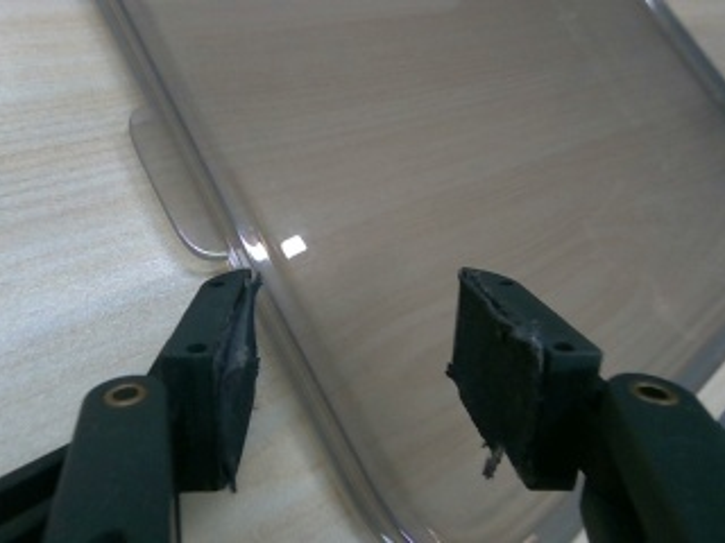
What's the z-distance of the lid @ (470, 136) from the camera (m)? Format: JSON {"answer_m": 0.179}
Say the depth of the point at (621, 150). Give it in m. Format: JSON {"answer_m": 0.226}
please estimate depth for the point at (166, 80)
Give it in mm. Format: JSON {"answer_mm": 127}
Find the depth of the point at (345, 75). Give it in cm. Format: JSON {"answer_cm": 16.0}
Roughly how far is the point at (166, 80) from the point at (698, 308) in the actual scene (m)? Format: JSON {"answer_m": 0.210}
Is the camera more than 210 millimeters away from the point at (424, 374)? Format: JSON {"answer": false}
